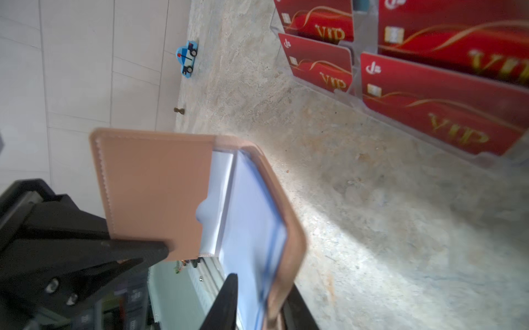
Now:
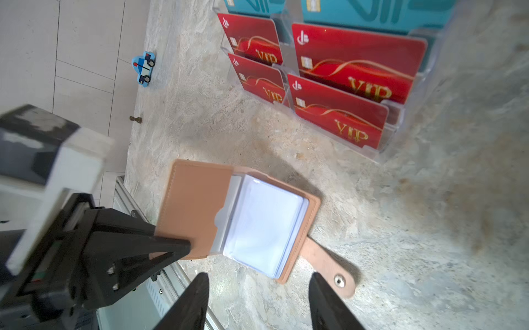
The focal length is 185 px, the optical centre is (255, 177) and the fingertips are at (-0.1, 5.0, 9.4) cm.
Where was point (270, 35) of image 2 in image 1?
[340, 2]
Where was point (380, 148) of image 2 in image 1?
[513, 157]
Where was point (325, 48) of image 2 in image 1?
[433, 9]
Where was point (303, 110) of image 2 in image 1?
[376, 100]
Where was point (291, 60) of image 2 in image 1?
[368, 33]
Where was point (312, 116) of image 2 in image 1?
[389, 108]
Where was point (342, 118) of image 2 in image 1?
[444, 112]
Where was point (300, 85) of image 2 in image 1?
[379, 66]
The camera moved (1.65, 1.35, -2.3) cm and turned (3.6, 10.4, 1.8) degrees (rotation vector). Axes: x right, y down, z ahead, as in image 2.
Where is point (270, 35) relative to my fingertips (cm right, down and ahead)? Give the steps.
In image 1: (340, 2)
Lens distortion: small
Without the rotation = (340, 2) rotated by (-3.6, -10.4, -1.8) degrees = (294, 30)
Parallax in x = 294 - 270 = 24 px
Pixels from centre = 294 - 255 = 39 px
Depth = (focal length * move right - pixels from centre * move ahead) / parallax = (185 * 1.65 - 39 * (-2.3)) / 24 = (305.25 - (-89.7)) / 24 = 394.95 / 24 = 16.5 cm
Right of the camera ≈ 1.3 cm
Down from the camera ≈ -11.9 cm
From the fingertips = (right, down, depth) - fingertips = (1.3, -11.9, 16.5) - (-0.1, 5.0, 9.4) = (1.4, -16.9, 7.1) cm
Would the fingertips close on that exact spot? no
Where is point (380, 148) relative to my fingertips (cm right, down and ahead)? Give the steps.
In image 1: (513, 157)
Lens distortion: small
Without the rotation = (513, 157) rotated by (-3.6, -10.4, -1.8) degrees = (432, 165)
Parallax in x = 432 - 380 = 52 px
Pixels from centre = 432 - 255 = 177 px
Depth = (focal length * move right - pixels from centre * move ahead) / parallax = (185 * 1.65 - 177 * (-2.3)) / 52 = (305.25 - (-407.1)) / 52 = 712.35 / 52 = 13.7 cm
Right of the camera ≈ 9.2 cm
Down from the camera ≈ -2.0 cm
From the fingertips = (right, down, depth) - fingertips = (9.2, -2.0, 13.7) - (-0.1, 5.0, 9.4) = (9.3, -7.0, 4.3) cm
Would the fingertips close on that exact spot? no
